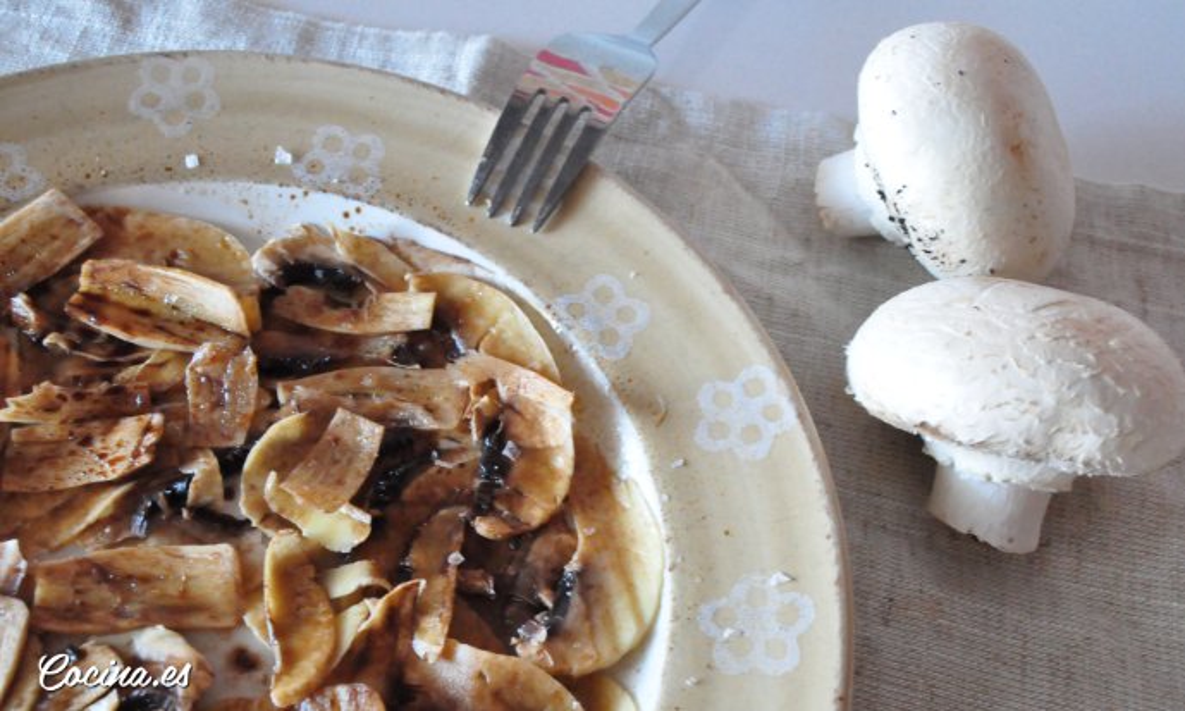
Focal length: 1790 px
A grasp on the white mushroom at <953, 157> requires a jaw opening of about 0.06 m.
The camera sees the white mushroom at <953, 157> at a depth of 0.40 m.
